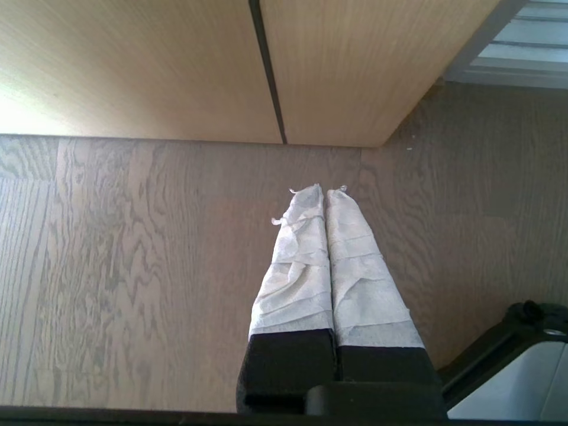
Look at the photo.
the spot at column 200, row 104-to-spot at column 164, row 289 depth gap - 18.5 centimetres
measured distance the spot at column 0, row 216 to the spot at column 164, row 289 - 33.3 centimetres
distance camera to the spot at column 101, row 369 - 67.1 centimetres
the spot at column 432, row 215 distance from the spot at column 429, row 315 - 17.1 centimetres
